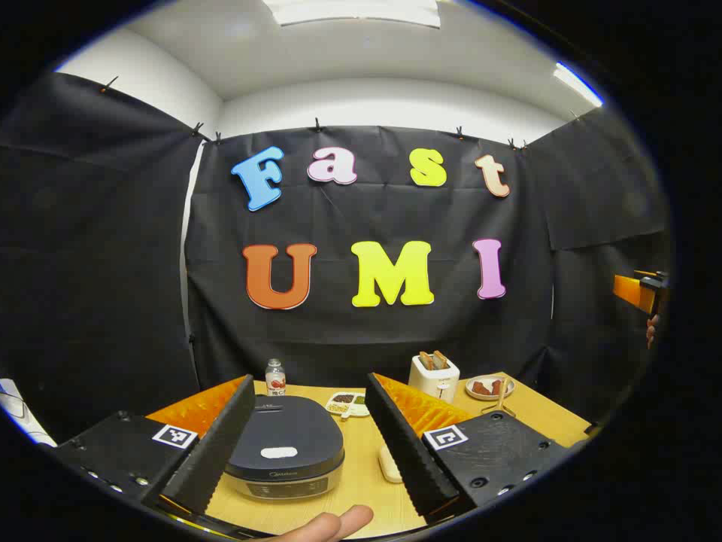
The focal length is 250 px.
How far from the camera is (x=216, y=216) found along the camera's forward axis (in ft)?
3.056

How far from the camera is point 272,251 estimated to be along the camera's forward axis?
0.960m

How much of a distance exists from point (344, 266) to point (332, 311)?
8.49 inches

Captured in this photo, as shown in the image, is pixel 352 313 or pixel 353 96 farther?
pixel 353 96

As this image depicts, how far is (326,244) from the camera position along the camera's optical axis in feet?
3.261

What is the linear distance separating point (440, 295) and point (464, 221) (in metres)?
0.409

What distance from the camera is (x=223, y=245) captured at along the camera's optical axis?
0.928m

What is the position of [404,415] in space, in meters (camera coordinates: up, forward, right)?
(-0.076, 0.093, 0.024)

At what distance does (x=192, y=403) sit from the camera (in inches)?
3.18

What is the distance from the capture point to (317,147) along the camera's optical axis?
103.1 cm

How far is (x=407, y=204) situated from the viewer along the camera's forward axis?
104.0cm

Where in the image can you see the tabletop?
(358, 474)

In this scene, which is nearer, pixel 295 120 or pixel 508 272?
pixel 508 272

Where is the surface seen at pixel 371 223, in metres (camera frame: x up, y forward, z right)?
(0.231, 1.024, 0.048)

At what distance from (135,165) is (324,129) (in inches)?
37.44

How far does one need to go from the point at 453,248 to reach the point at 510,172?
701 millimetres

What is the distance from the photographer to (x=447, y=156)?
1.084m

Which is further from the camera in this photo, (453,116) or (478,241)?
(453,116)
